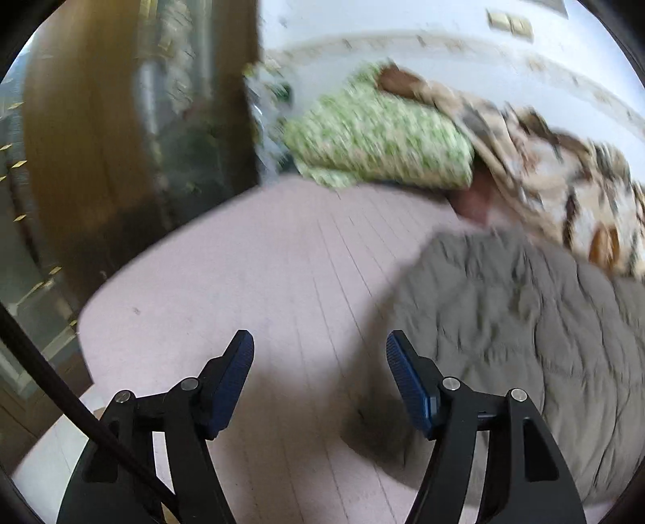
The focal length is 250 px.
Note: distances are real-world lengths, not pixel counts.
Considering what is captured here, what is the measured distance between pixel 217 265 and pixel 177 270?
7.6 cm

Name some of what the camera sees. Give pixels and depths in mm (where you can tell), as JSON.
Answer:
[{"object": "green checked pillow", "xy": [383, 137], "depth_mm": 519}, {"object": "padded grey-brown jacket", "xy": [524, 323], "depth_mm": 149}, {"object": "pink quilted bed", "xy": [262, 262], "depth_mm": 390}, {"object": "leaf-patterned blanket", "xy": [564, 181]}]

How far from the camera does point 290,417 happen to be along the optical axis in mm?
191

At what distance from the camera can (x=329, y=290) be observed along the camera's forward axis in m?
0.335

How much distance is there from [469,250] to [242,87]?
1.061m

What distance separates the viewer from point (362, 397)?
8.12 inches

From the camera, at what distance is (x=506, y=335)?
0.148 m

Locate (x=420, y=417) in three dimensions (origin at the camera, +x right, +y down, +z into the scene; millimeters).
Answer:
(31, 47, 64)

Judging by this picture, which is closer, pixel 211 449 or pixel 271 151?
pixel 211 449

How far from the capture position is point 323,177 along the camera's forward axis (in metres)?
0.662

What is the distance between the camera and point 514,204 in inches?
17.57

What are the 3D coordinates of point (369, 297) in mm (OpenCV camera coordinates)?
(64, 37, 323)

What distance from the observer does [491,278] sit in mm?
200

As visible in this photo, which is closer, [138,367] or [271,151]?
[138,367]

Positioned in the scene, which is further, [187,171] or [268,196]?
[187,171]

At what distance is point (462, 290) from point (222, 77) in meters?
1.077

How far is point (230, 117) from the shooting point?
2.736 feet

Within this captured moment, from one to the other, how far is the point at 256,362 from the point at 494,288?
24.6 cm
